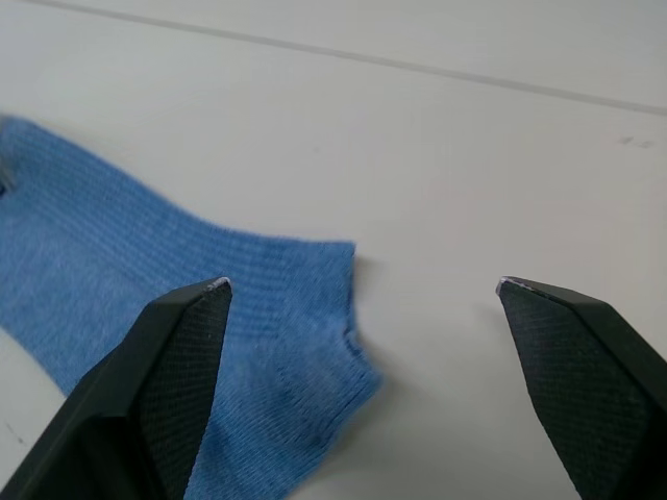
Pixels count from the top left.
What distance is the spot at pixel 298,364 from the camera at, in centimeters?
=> 12.6 centimeters
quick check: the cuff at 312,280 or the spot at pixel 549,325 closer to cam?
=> the spot at pixel 549,325
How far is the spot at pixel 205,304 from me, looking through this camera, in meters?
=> 0.084 meters
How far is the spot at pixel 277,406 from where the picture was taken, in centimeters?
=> 12.0 centimeters
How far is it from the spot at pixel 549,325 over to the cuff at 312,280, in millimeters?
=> 80 millimeters
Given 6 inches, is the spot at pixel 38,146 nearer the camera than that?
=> no
